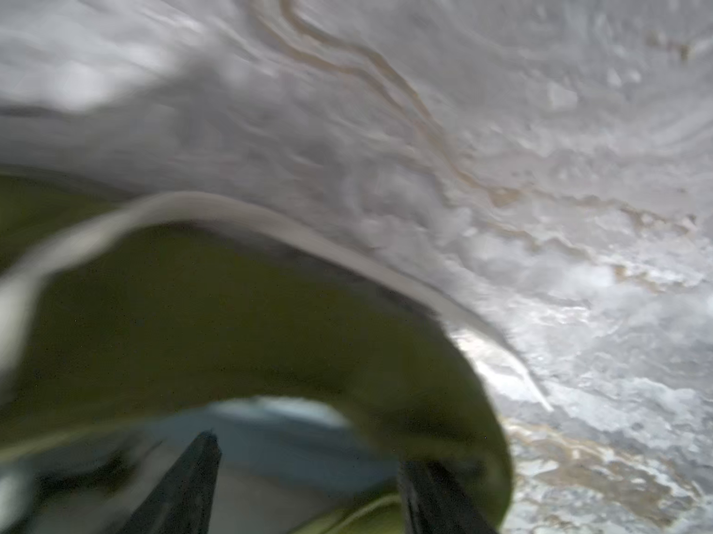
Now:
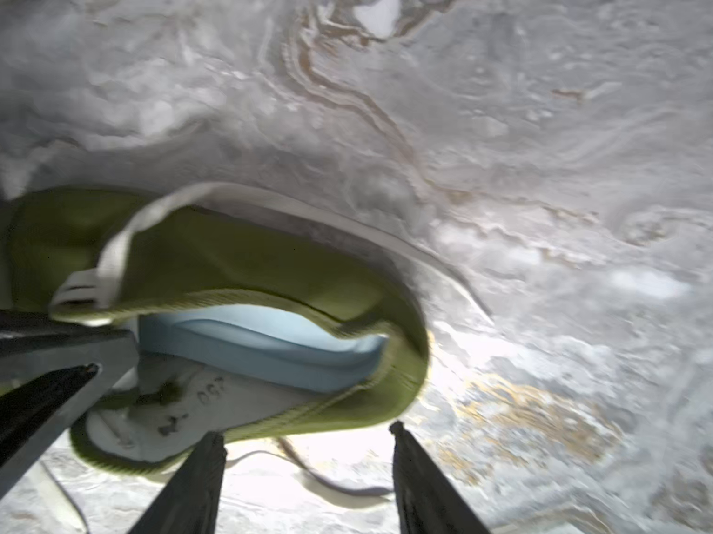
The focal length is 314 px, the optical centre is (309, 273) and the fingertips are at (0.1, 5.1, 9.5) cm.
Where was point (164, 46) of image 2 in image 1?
out of view
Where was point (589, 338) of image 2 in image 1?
[670, 380]
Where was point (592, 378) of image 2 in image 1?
[670, 429]
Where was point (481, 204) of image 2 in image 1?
[535, 206]
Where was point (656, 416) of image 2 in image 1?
out of view
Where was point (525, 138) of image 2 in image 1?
[602, 112]
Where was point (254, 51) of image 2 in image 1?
out of view
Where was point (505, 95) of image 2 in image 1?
[577, 49]
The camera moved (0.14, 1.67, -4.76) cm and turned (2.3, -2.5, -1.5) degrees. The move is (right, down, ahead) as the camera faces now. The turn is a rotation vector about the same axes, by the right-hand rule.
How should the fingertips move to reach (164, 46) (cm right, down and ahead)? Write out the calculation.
Match in image 1: out of view, so can't triangulate
Estimated depth ≈ 17.2 cm
Right of the camera ≈ -8.0 cm
Down from the camera ≈ -11.6 cm
From the fingertips = (right, down, depth) - fingertips = (-8.0, -11.6, 17.2) - (0.1, 5.1, 9.5) = (-8.1, -16.7, 7.7) cm
If I closed now, would that point be between the fingertips? no
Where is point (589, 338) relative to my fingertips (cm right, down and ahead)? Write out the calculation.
Match in image 1: (670, 380)
Lens distortion: small
Corrected for the turn = (670, 380) rotated by (-2.3, 2.5, 1.5) degrees = (706, 411)
Shift in x = 706 - 589 = 117 px
Pixels from centre = 706 - 309 = 397 px
Depth = (focal length · move right - pixels from centre · move ahead) / shift = (314 · 0.14 - 397 · (-4.76)) / 117 = (43.96 - (-1889.72)) / 117 = 1933.68 / 117 = 16.5 cm
Right of the camera ≈ 14.8 cm
Down from the camera ≈ 3.2 cm
From the fingertips = (right, down, depth) - fingertips = (14.8, 3.2, 16.5) - (0.1, 5.1, 9.5) = (14.7, -1.9, 7.0) cm
If I closed now, would that point be between the fingertips? no
